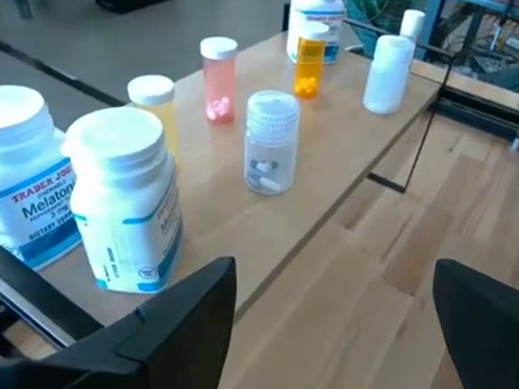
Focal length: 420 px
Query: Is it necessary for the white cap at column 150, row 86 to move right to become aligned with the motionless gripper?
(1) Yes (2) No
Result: (1) Yes
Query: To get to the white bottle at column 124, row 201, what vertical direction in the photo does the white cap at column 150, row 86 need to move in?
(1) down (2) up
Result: (1) down
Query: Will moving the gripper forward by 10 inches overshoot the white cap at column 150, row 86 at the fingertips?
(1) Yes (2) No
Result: (1) Yes
